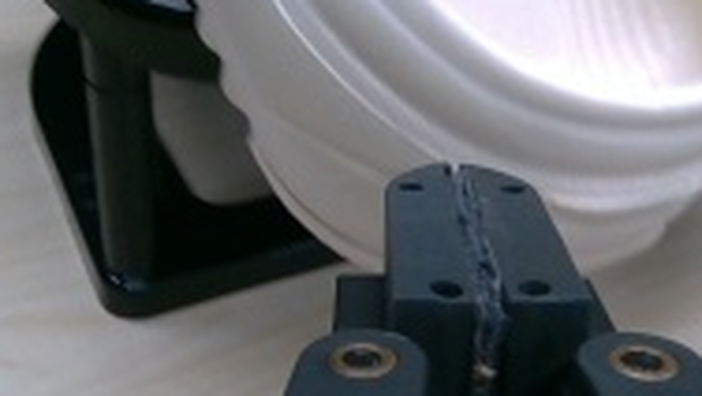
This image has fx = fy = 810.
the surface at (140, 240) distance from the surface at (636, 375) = 18.8 cm.
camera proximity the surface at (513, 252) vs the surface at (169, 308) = The surface at (513, 252).
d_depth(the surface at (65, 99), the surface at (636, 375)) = 24.1 cm.
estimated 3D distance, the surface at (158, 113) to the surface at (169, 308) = 10.9 cm.
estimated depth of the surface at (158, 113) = 33.3 cm.
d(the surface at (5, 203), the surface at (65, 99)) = 4.9 cm.
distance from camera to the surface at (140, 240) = 23.8 cm.
